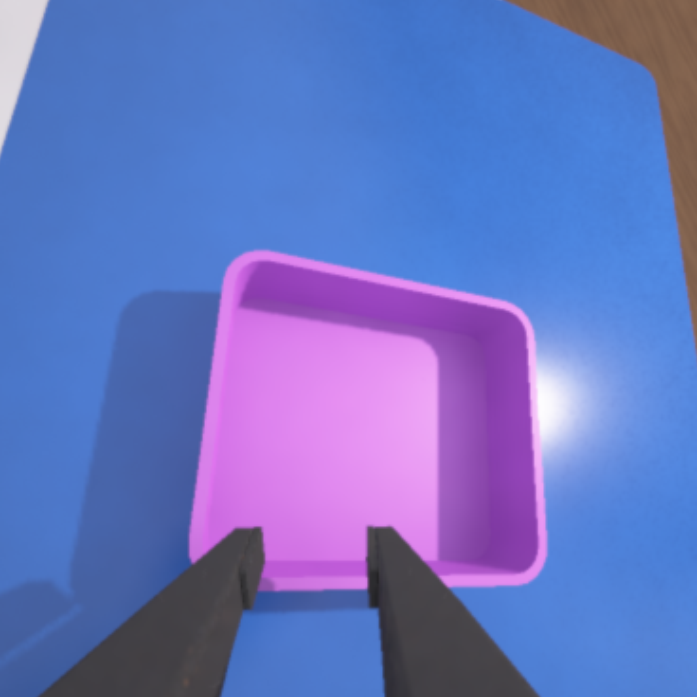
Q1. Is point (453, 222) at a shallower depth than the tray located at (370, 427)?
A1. no

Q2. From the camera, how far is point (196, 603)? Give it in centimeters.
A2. 7.8 cm

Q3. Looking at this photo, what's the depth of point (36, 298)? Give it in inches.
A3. 6.6 in

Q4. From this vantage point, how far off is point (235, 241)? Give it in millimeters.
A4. 202 mm

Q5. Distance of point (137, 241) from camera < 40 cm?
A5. yes

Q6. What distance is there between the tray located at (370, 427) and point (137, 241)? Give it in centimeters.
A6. 13.5 cm

